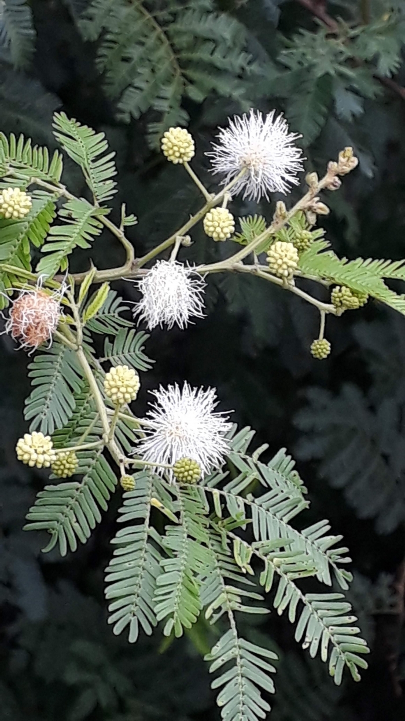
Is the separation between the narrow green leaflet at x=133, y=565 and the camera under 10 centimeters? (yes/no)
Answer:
No.
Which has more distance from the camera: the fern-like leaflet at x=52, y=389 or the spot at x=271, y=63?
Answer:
spot at x=271, y=63
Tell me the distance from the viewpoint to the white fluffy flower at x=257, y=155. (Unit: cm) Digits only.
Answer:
23.7
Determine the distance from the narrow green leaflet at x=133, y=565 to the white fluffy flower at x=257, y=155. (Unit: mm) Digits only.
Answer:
92
